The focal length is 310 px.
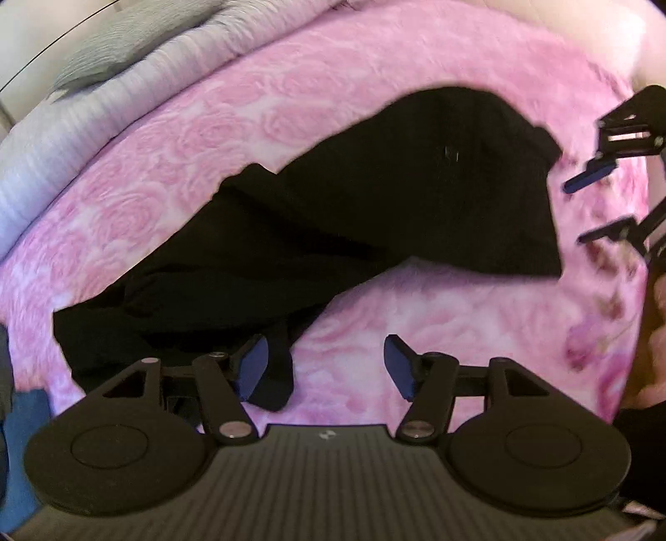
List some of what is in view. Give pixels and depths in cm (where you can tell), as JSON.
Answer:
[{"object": "grey striped bedcover", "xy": [83, 137], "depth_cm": 40.7}, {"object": "black garment", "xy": [374, 207]}, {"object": "pink rose-patterned blanket", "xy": [458, 325], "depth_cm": 25.2}]

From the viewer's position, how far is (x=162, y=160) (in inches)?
16.44

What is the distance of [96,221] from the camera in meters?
0.379

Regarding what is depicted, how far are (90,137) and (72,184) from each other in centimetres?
9.7

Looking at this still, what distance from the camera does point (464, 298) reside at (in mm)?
262

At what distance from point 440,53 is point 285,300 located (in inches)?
24.09

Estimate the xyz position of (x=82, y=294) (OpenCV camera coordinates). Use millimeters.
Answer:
(-329, 32, 327)

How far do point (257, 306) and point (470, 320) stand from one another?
0.186m

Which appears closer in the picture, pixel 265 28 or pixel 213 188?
pixel 213 188

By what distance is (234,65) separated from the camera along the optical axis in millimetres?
539

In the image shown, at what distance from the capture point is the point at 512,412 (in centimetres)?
6.0

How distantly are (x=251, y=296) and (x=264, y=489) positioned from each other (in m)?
0.226

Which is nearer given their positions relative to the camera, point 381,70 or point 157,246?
point 157,246

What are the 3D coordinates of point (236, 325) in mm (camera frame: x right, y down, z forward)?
(-75, 46, 252)

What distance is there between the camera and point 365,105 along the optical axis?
425 mm

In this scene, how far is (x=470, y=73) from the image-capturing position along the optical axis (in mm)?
467

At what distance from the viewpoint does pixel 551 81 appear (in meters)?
0.454

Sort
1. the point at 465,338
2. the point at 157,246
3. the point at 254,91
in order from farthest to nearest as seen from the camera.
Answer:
the point at 254,91 → the point at 157,246 → the point at 465,338
